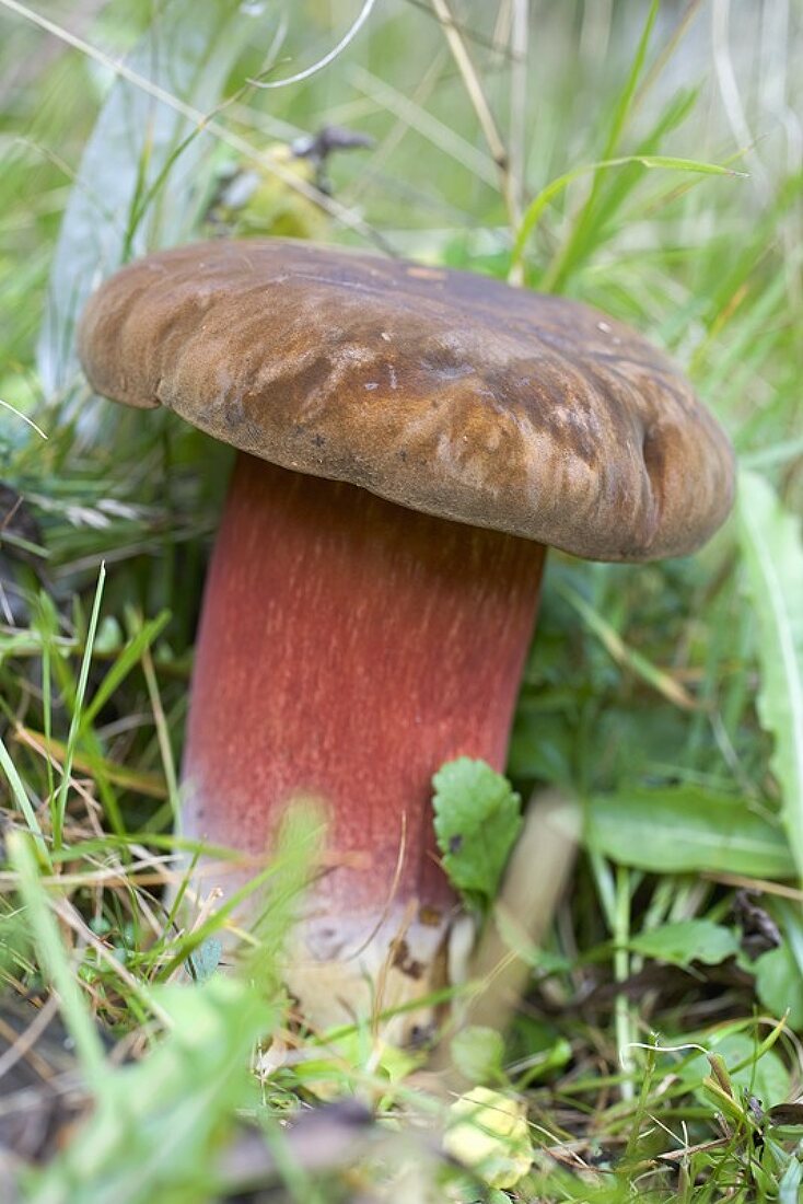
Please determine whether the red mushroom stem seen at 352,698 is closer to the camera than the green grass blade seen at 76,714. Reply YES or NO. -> NO.
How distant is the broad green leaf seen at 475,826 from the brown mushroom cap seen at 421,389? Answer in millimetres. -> 82 millimetres.
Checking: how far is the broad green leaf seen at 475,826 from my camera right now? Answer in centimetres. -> 27 centimetres.
